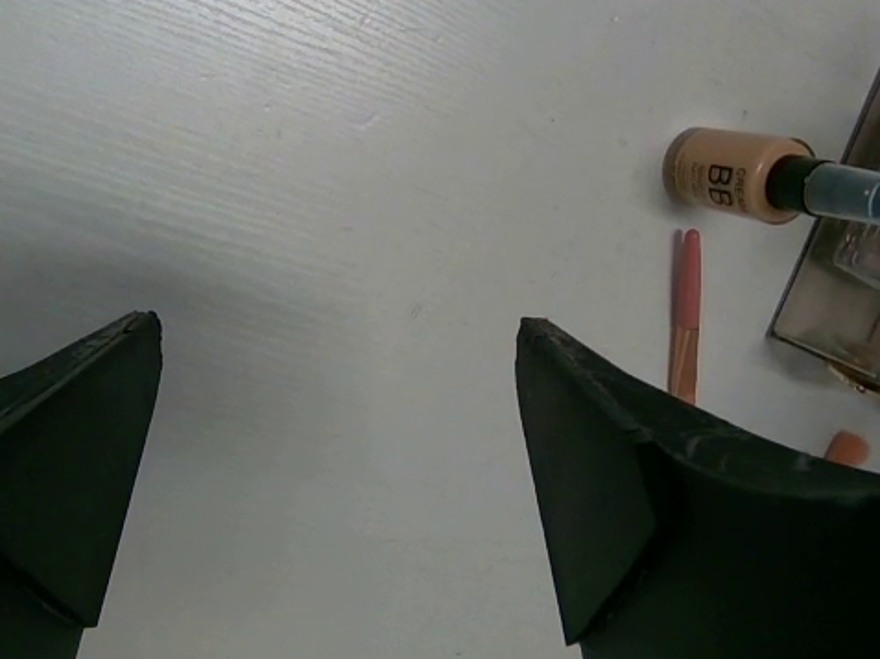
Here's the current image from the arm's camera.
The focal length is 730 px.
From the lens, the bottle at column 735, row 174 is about 11.8 inches away.
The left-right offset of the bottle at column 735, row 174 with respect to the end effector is 6.3 inches right.
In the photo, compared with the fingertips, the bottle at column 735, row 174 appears higher.
